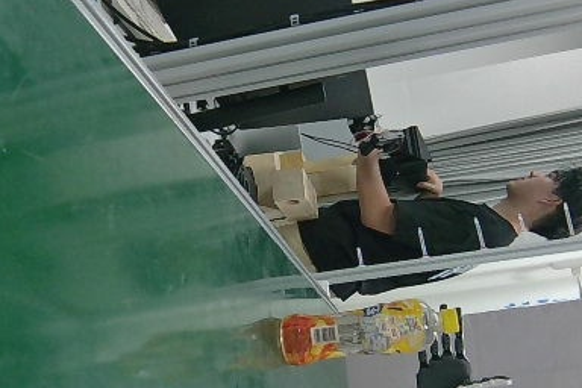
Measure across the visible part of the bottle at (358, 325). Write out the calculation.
Actual size ≈ 6.1 cm
Endpoints: (357, 310), (362, 352)
Size in the image = √((362 − 357)² + (352 − 310)²) = 42 px
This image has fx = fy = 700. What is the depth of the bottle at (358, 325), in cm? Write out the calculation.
Distance from the camera = focal length × actual size ÷ size in the image = 700 × 6.1 ÷ 42 = 101.7 cm
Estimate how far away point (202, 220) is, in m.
0.596
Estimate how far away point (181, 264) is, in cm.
52.2
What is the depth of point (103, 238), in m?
0.391
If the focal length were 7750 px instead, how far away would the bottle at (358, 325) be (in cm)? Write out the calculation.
Distance from the camera = focal length × actual size ÷ size in the image = 7750 × 6.1 ÷ 42 = 1125.6 cm
